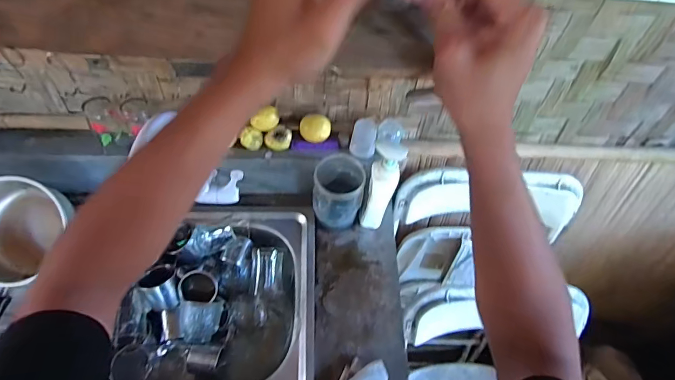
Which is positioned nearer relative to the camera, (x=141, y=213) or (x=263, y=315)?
(x=141, y=213)

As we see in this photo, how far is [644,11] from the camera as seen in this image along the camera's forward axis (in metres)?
0.67

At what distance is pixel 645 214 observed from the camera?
104.4 cm

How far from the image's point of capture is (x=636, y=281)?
1317 millimetres

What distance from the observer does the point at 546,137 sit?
0.88 m

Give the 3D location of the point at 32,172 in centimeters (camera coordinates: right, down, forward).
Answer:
(-62.4, -3.6, 80.0)

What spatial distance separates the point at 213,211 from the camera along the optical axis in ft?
2.79

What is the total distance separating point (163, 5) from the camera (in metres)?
0.53

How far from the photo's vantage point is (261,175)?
32.75 inches

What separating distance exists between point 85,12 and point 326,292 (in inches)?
23.19

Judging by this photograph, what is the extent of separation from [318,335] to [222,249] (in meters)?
0.28

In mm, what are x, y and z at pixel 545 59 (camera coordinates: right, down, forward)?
(390, -245, 733)

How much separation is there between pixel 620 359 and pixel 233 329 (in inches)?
53.74

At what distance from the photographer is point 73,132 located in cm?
81.6

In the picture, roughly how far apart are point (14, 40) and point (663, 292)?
5.625ft

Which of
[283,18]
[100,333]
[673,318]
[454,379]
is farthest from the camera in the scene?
[673,318]

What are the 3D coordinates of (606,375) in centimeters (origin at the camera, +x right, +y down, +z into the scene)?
(92.5, 63.7, 134.3)

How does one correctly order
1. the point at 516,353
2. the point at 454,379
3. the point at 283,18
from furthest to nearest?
the point at 454,379
the point at 516,353
the point at 283,18

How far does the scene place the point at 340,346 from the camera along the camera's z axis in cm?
71.2

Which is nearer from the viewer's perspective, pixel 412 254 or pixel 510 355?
pixel 510 355

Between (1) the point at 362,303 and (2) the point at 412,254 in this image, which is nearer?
(1) the point at 362,303

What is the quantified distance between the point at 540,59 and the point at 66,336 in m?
0.81

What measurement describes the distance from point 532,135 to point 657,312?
914mm
